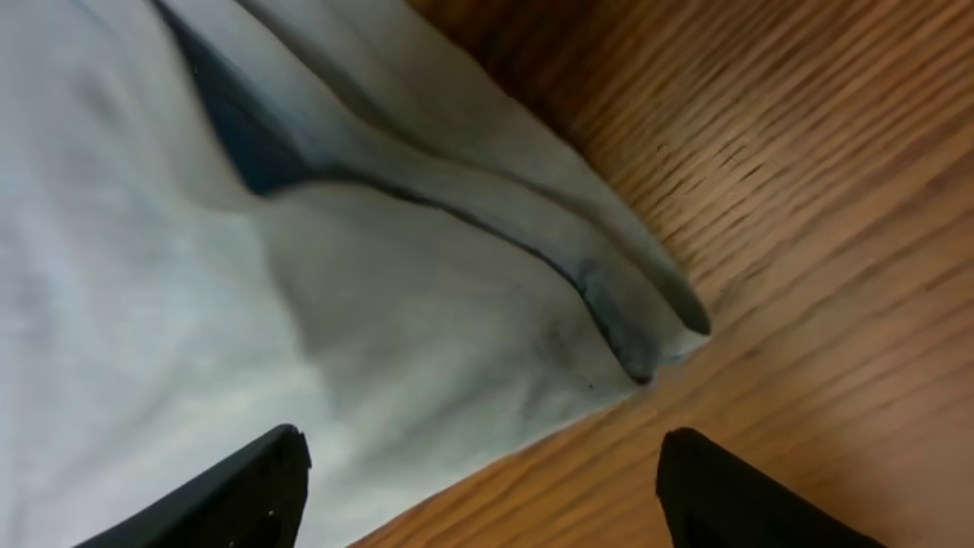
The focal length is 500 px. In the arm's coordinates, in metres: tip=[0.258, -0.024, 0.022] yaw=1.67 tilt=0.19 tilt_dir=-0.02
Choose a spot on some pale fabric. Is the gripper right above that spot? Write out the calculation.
Pale fabric: at (337, 309)
Going straight down, the gripper lands at: (485, 349)
Error right in the image ≈ -0.034 m
Error up in the image ≈ 0.009 m
Image right, in the arm's axes = (cos(yaw), sin(yaw)) = (cos(1.67), sin(1.67)) = (-0.099, 0.995)
Image up, in the arm's axes = (-sin(yaw), cos(yaw)) = (-0.995, -0.099)
Move = error right × image right + error up × image up = -0.034 × (-0.099, 0.995) + 0.009 × (-0.995, -0.099) = (-0.006, -0.035) m
Target = tip + move = (0.258, -0.024) + (-0.006, -0.035) = (0.252, -0.059) m
Length of the move = √((-0.006)² + (-0.035)²) = 0.036 m
Lined up (within 0.02 m)? 0.036 ≥ 0.02, so no
